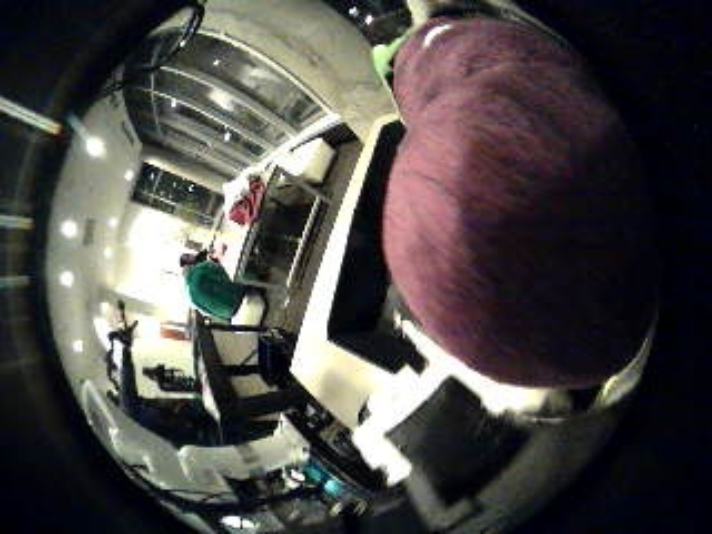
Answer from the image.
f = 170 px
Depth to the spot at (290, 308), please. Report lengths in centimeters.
161.2 centimeters.
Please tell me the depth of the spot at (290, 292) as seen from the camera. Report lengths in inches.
65.9 inches.
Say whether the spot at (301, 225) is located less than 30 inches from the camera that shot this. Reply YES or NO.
NO.
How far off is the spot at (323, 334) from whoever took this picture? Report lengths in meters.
0.416 meters.
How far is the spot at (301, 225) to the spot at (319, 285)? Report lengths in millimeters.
1504 millimeters.
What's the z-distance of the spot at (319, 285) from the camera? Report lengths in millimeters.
469 millimeters.
